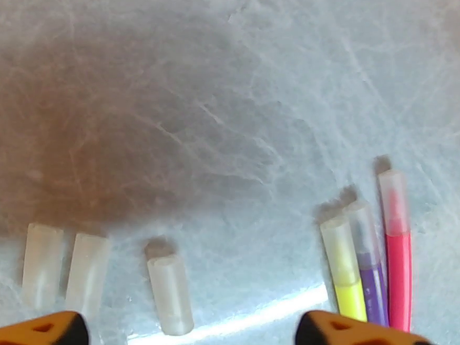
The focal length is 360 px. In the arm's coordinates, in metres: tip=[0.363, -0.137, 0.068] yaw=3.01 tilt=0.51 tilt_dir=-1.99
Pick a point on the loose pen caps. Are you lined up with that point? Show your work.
Loose pen caps: pixel (170, 292)
Going straight down, the gripper lands at: (142, 256)
Error right in the picture: about 0.011 m
Error up in the picture: about -0.017 m
Picture right, in the arm's axes = (cos(yaw), sin(yaw)) = (cos(3.01), sin(3.01)) = (-0.991, 0.131)
Picture up, in the arm's axes = (-sin(yaw), cos(yaw)) = (-0.131, -0.991)
Move = error right * picture right + error up * picture up = 0.011 * (-0.991, 0.131) + (-0.017) * (-0.131, -0.991) = (-0.009, 0.018) m
Goal = tip + move = (0.363, -0.137) + (-0.009, 0.018) = (0.354, -0.119) m
Distance to move = sqrt((-0.009)^2 + 0.018^2) = 0.02012 m
Lined up (within 0.02 m)? 0.02012 >= 0.02, so no
